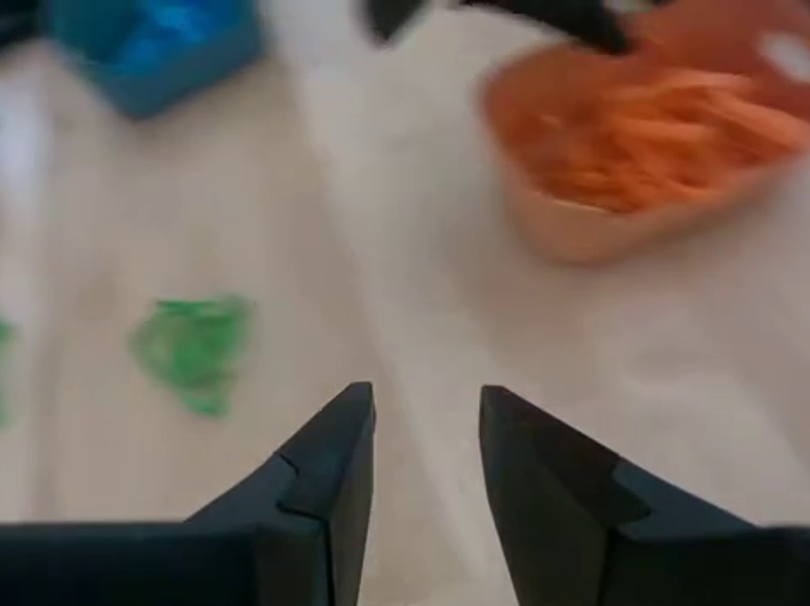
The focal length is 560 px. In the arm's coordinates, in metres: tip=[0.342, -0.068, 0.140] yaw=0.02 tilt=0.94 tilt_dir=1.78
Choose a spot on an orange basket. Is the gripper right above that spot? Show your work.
Orange basket: pixel (716, 35)
Spot straight below the gripper: (492, 534)
Error right in the image ≈ 0.145 m
Error up in the image ≈ 0.231 m
Image right, in the arm's axes = (cos(yaw), sin(yaw)) = (cos(0.02), sin(0.02)) = (1.000, 0.020)
Image up, in the arm's axes = (-sin(yaw), cos(yaw)) = (-0.020, 1.000)
Move = error right × image right + error up × image up = 0.145 × (1.000, 0.020) + 0.231 × (-0.020, 1.000) = (0.140, 0.234) m
New position = tip + move = (0.342, -0.068) + (0.140, 0.234) = (0.482, 0.166) m
Length of the move = √(0.140² + 0.234²) = 0.273 m
Lined up (within 0.02 m)? 0.273 ≥ 0.02, so no
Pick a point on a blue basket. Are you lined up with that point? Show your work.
Blue basket: pixel (149, 74)
Spot straight below the gripper: (492, 534)
Error right in the image ≈ -0.204 m
Error up in the image ≈ 0.307 m
Image right, in the arm's axes = (cos(yaw), sin(yaw)) = (cos(0.02), sin(0.02)) = (1.000, 0.020)
Image up, in the arm's axes = (-sin(yaw), cos(yaw)) = (-0.020, 1.000)
Move = error right × image right + error up × image up = -0.204 × (1.000, 0.020) + 0.307 × (-0.020, 1.000) = (-0.210, 0.303) m
New position = tip + move = (0.342, -0.068) + (-0.210, 0.303) = (0.132, 0.235) m
Length of the move = √((-0.210)² + 0.303²) = 0.369 m
Lined up (within 0.02 m)? 0.369 ≥ 0.02, so no
